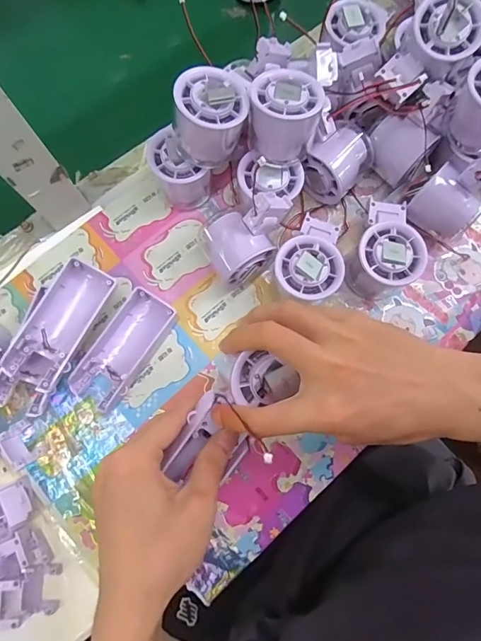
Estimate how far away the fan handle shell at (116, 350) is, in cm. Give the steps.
Edge pixels: (156, 297), (81, 398)
Physical size: about 11.4 cm
Apparent size = sqrt((156 - 81)^2 + (398 - 297)^2) = 126 px
Focal length: about 410 px
Depth = focal length * physical size / apparent size = 410 * 11.4 / 126 = 37.1 cm
